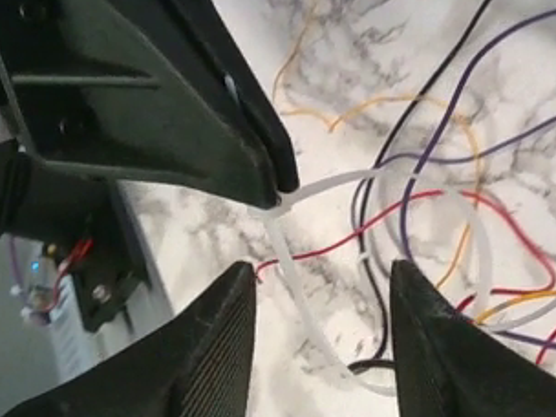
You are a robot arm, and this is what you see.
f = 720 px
[INFO] the spot at (x=229, y=403) camera depth: 10.8 cm
[INFO] the spot at (x=229, y=403) / the spot at (x=139, y=187) distance: 43.7 cm
[INFO] range offset the spot at (x=357, y=269) behind the spot at (x=50, y=6): 17.6 cm
[INFO] shallower of the spot at (x=231, y=163) and the spot at (x=139, y=187): the spot at (x=231, y=163)
